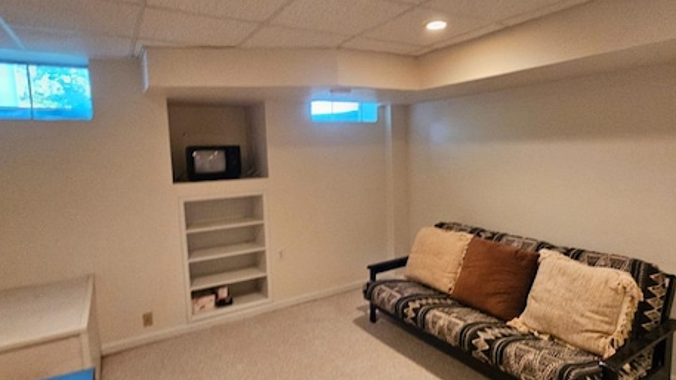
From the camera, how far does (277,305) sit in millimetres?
3940

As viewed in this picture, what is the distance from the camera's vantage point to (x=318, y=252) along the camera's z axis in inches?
164

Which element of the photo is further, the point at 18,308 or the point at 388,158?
the point at 388,158

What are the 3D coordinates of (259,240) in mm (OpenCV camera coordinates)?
(-783, 513, 3999)

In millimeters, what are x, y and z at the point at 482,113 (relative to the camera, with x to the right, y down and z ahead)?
(1350, -710, 3532)

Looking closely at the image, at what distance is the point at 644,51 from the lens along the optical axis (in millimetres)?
2027

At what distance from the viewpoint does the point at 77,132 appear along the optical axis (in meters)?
3.09

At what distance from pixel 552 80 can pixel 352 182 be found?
216 cm

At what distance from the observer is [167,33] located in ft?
8.22

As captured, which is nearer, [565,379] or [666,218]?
[565,379]

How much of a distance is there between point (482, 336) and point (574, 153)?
60.9 inches

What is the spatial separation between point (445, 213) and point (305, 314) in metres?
1.76

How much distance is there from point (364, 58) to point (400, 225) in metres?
2.17

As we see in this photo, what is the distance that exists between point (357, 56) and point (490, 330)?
7.23 feet

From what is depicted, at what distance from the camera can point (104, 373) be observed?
2.95 metres

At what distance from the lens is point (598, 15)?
2051 mm

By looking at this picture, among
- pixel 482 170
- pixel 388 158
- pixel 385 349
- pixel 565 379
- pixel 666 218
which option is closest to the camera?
pixel 565 379

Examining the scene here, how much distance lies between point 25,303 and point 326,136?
2.73 meters

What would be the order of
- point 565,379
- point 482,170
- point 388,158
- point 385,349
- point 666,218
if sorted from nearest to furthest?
point 565,379
point 666,218
point 385,349
point 482,170
point 388,158

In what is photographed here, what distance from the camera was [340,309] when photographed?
3846mm

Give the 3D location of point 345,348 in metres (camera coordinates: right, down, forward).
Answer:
(0.07, 1.27, 3.10)

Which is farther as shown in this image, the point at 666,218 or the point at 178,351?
the point at 178,351

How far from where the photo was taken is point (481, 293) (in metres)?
2.79
